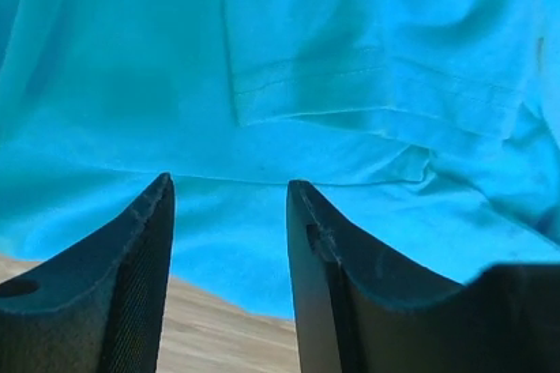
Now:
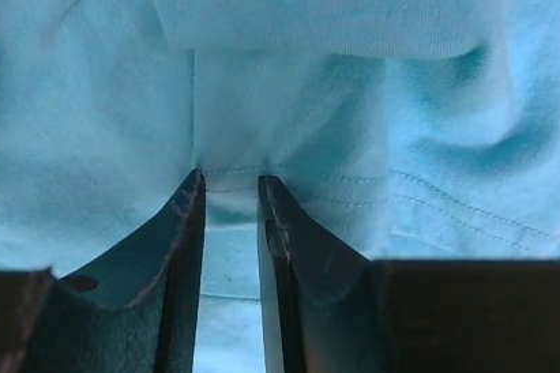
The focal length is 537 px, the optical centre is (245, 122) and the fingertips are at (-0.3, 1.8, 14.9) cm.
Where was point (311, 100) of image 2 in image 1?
out of view
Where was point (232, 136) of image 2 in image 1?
[258, 30]
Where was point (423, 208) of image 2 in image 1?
[412, 85]
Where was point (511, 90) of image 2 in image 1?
out of view
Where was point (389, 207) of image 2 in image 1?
[387, 88]
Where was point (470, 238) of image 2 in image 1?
[452, 103]
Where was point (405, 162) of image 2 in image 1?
[394, 46]
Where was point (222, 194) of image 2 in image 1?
[260, 90]
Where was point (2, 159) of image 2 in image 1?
[75, 68]
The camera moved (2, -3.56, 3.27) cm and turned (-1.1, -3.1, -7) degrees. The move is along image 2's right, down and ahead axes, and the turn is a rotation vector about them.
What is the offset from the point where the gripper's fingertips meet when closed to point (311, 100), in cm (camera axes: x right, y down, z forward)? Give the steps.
In image 1: out of view, so can't triangulate
Estimated depth ≈ 13.6 cm
Right of the camera = (x - centre x) · depth / focal length = (311 - 245) · 13.6 / 537 = 1.7 cm
Down from the camera = (y - centre y) · depth / focal length = (100 - 122) · 13.6 / 537 = -0.6 cm
From the fingertips = (right, down, depth) - fingertips = (1.7, -0.6, 13.6) - (-0.3, 1.8, 14.9) = (2.0, -2.4, -1.3) cm
Between the fingers? no
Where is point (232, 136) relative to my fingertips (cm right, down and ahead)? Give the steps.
In image 1: (258, 30)
Lens distortion: small
Without the rotation = (258, 30) rotated by (1.1, 3.1, 7) degrees = (299, 23)
Parallax in y = 23 - 136 = -113 px
Pixels from centre = 23 - 122 = -99 px
Depth = (focal length · move down - pixels from centre · move ahead) / parallax = (537 · (-3.56) - (-99) · 3.27) / (-113) = (-1911.72 - (-323.73)) / (-113) = -1587.99 / (-113) = 14.1 cm
Right of the camera = (x - centre x) · depth / focal length = (232 - 245) · 14.1 / 537 = -0.3 cm
Down from the camera = (y - centre y) · depth / focal length = (136 - 122) · 14.1 / 537 = 0.4 cm
From the fingertips = (right, down, depth) - fingertips = (-0.3, 0.4, 14.1) - (-0.3, 1.8, 14.9) = (0.0, -1.4, -0.8) cm
Between the fingers? maybe
